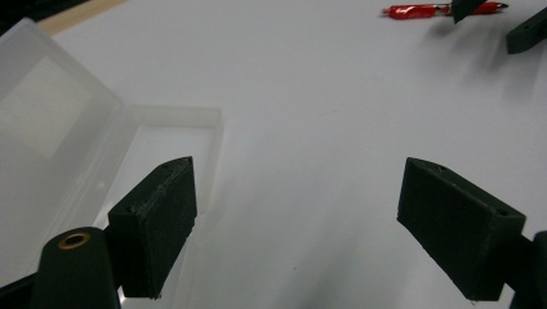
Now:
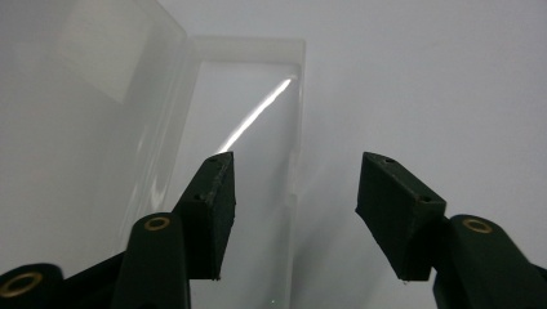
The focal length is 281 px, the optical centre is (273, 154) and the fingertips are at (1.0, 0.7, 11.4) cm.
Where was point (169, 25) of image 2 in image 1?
[110, 96]
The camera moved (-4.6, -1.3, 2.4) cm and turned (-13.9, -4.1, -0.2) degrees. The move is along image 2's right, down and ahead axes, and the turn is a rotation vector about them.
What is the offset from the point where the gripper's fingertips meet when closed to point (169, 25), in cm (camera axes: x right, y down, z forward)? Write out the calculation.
Match in image 1: (110, 96)
Lens distortion: small
Corrected for the turn = (110, 96) rotated by (13.9, 4.1, 0.2) degrees = (124, 23)
Parallax in x = 124 - 169 = -45 px
Pixels from centre = 124 - 273 = -149 px
Depth = (focal length * move right - pixels from centre * move ahead) / parallax = (281 * (-4.6) - (-149) * 2.4) / (-45) = (-1292.6 - (-357.6)) / (-45) = -935 / (-45) = 20.8 cm
Right of the camera: about -7.7 cm
Down from the camera: about -9.7 cm
Offset = (right, down, depth) - fingertips = (-7.7, -9.7, 20.8) - (1.0, 0.7, 11.4) = (-8.7, -10.4, 9.4) cm
Between the fingers? no
